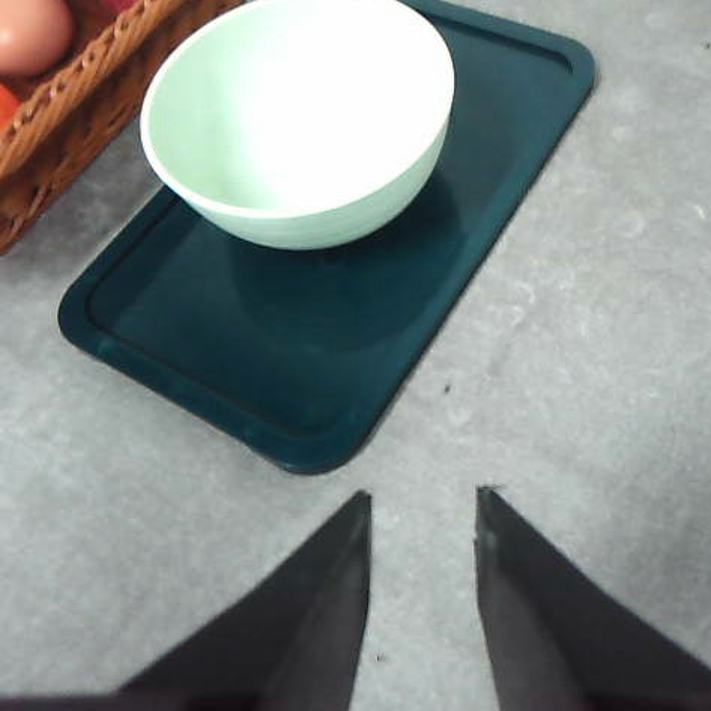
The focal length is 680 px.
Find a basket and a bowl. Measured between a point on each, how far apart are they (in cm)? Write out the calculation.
Basket: pixel (72, 110), depth ≈ 32.6 cm
Bowl: pixel (296, 117), depth ≈ 33.7 cm
Offset across the image ≈ 10.4 cm
Depth offset = 33.7 − 32.6 = 1.1 cm
Total distance = √(offset across the image² + depth offset²) = √(10.4² + 1.1²) = 10.5 cm
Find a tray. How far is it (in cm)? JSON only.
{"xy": [290, 349], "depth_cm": 29.8}
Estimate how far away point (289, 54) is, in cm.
32.7
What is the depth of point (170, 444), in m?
0.287
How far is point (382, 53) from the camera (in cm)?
31.8
